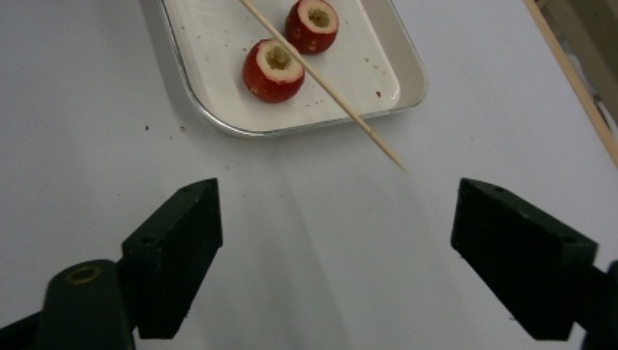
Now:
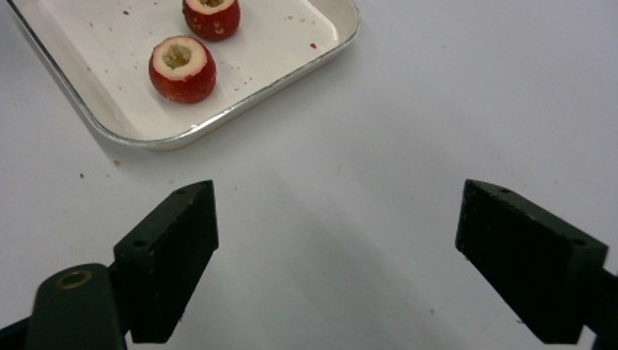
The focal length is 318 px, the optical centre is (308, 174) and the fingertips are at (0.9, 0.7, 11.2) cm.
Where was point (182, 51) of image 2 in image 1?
[281, 54]
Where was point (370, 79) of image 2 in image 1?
[413, 143]
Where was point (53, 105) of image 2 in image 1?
[137, 45]
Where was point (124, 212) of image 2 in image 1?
[177, 179]
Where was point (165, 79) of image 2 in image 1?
[262, 75]
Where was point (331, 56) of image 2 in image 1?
[396, 113]
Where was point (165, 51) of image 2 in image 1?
[268, 49]
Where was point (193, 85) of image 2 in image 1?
[282, 90]
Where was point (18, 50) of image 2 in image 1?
out of view
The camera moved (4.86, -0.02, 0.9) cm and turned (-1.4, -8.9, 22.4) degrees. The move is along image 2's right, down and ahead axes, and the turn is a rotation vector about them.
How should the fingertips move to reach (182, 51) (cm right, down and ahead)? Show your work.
Same point in image 1: (281, 54)
Lens distortion: small
Without the rotation = (281, 54) rotated by (1.4, 8.9, -22.4) degrees = (284, 57)
Parallax in x = 284 - 182 = 102 px
Pixels from centre = 284 - 308 = -24 px
Depth = (focal length * move right - pixels from centre * move ahead) / parallax = (318 * 4.86 - (-24) * 0.9) / 102 = (1545.48 - (-21.6)) / 102 = 1567.08 / 102 = 15.4 cm
Right of the camera = (x - centre x) * depth / focal length = (182 - 308) * 15.4 / 318 = -6.1 cm
Down from the camera = (y - centre y) * depth / focal length = (51 - 174) * 15.4 / 318 = -6.0 cm
From the fingertips = (right, down, depth) - fingertips = (-6.1, -6.0, 15.4) - (0.9, 0.7, 11.2) = (-7.0, -6.7, 4.2) cm
Between the fingers? no
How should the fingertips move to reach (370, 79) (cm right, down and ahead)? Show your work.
Same point in image 1: (413, 143)
Lens distortion: small
Without the rotation = (413, 143) rotated by (1.4, 8.9, -22.4) degrees = (447, 83)
Parallax in x = 447 - 370 = 77 px
Pixels from centre = 447 - 308 = 139 px
Depth = (focal length * move right - pixels from centre * move ahead) / parallax = (318 * 4.86 - 139 * 0.9) / 77 = (1545.48 - 125.1) / 77 = 1420.38 / 77 = 18.4 cm
Right of the camera = (x - centre x) * depth / focal length = (370 - 308) * 18.4 / 318 = 3.6 cm
Down from the camera = (y - centre y) * depth / focal length = (79 - 174) * 18.4 / 318 = -5.5 cm
From the fingertips = (right, down, depth) - fingertips = (3.6, -5.5, 18.4) - (0.9, 0.7, 11.2) = (2.7, -6.2, 7.2) cm
Between the fingers? no
